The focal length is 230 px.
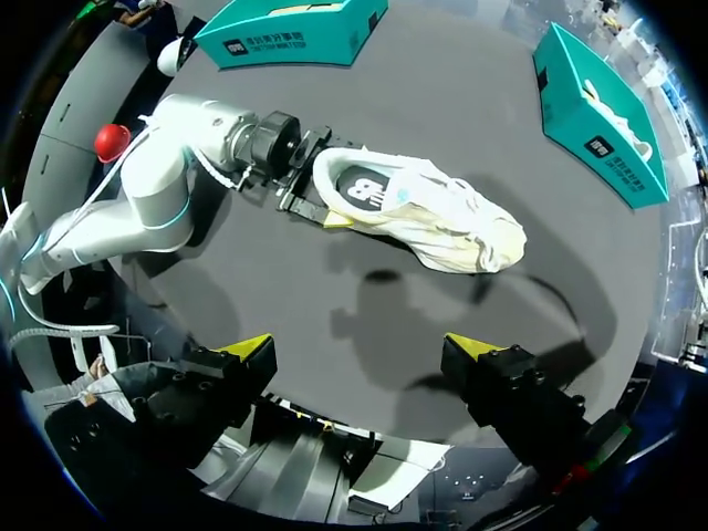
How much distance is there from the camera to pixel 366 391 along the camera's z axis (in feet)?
1.064

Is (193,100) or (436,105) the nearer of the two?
(193,100)

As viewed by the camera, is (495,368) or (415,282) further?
(415,282)

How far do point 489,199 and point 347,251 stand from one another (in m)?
0.231

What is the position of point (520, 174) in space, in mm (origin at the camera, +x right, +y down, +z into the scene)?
(273, -136, 304)

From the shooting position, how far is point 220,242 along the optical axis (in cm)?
36.2

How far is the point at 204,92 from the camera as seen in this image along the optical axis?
39.1 cm

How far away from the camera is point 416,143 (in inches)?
12.88

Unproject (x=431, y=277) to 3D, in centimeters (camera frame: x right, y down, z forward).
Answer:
(10.7, 3.0, 31.9)

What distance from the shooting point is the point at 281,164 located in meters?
0.259

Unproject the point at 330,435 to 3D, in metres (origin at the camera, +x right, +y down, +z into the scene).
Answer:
(-0.080, 0.552, 0.565)

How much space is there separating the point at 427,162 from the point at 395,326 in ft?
0.736

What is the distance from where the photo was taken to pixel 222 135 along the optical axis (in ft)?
0.786

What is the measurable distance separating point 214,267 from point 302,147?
25.7 cm

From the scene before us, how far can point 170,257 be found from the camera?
1.240 feet

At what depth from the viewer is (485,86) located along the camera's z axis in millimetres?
312

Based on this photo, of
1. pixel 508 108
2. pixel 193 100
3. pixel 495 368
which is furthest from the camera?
pixel 508 108

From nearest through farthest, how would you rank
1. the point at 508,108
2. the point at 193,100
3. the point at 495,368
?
the point at 495,368 < the point at 193,100 < the point at 508,108

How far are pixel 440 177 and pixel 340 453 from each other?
2.493ft

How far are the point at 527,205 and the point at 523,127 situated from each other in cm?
15.7

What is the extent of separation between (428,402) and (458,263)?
228mm

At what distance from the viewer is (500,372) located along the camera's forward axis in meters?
0.066

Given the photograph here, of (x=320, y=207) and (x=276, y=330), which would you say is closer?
(x=320, y=207)
